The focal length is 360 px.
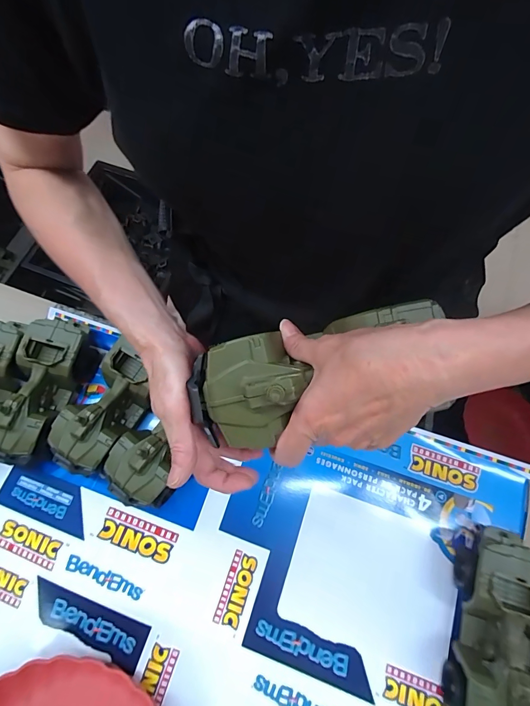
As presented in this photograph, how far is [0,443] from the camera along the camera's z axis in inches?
16.72

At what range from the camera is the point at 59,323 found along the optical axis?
18.63 inches

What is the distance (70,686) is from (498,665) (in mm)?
446

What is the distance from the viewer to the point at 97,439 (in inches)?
16.58

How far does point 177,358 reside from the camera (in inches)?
10.66

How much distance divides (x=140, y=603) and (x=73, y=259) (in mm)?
390

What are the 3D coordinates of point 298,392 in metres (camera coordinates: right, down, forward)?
(0.022, 0.026, 0.239)

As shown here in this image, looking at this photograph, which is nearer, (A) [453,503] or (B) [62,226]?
(B) [62,226]

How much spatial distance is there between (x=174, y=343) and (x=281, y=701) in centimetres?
40.8

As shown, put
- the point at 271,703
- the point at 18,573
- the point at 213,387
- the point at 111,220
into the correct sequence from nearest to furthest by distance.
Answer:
the point at 213,387, the point at 111,220, the point at 271,703, the point at 18,573

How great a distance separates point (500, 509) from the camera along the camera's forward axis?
1.474 feet

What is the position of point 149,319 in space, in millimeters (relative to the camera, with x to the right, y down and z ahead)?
(-92, -27, 288)

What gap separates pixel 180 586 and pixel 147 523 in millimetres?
82

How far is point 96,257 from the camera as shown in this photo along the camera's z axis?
0.299 meters

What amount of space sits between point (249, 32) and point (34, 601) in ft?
1.866

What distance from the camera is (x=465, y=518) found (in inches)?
17.64

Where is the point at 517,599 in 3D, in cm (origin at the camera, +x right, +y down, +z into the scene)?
(26.9, 26.2, 38.2)

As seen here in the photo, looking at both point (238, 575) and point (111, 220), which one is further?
point (238, 575)

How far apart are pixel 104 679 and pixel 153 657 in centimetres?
5.4

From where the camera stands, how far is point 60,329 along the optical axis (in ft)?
1.542

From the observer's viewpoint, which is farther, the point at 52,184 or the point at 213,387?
the point at 52,184

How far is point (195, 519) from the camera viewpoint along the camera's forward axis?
0.454 meters

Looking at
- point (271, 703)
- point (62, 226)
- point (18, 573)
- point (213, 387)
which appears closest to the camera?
point (213, 387)
